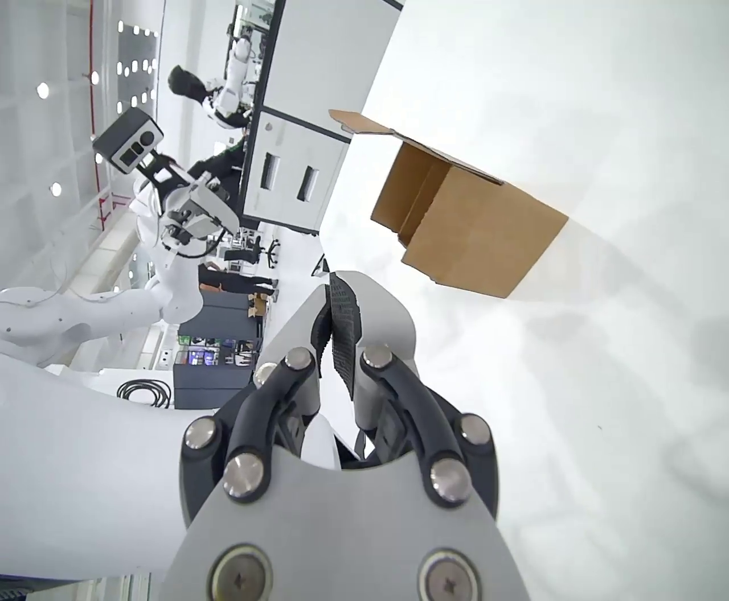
With the surface at (570, 328) as zero, what's the depth of the surface at (425, 94)?
(a) 0.105 meters (b) 0.199 meters
b
With the surface at (602, 405) as zero, what's the depth of the surface at (359, 171)?
(a) 0.742 meters (b) 0.410 meters (c) 0.125 meters (d) 0.226 meters
b
From this vantage point, how far off is the surface at (504, 482)?
(a) 0.190 meters (b) 0.090 meters
a
